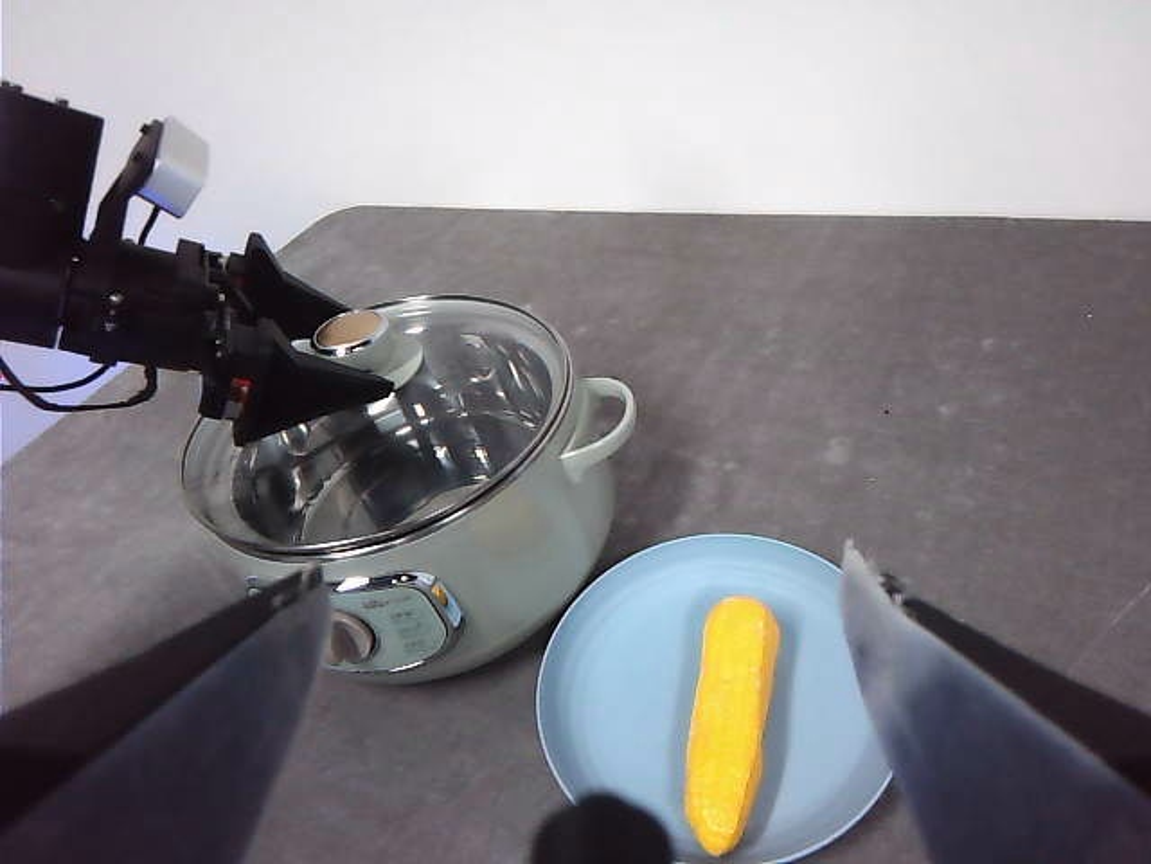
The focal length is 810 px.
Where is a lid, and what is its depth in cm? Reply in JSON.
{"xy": [346, 481], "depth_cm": 56.0}
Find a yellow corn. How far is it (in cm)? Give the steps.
Pixel: (741, 630)
Opposite edges: (691, 720), (764, 730)
Size in pixels = sqrt((764 - 691)**2 + (730 - 720)**2) = 74 px
Actual size ~ 3.6 cm
Distance = focal length * actual size / size in pixels = 810 * 3.6 / 74 = 39.4 cm
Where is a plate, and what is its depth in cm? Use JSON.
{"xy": [621, 657], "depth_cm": 48.0}
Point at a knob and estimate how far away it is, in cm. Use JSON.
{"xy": [349, 638], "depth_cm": 42.1}
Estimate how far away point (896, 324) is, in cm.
65.6
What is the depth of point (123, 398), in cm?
83.7
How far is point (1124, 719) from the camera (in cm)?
8.6
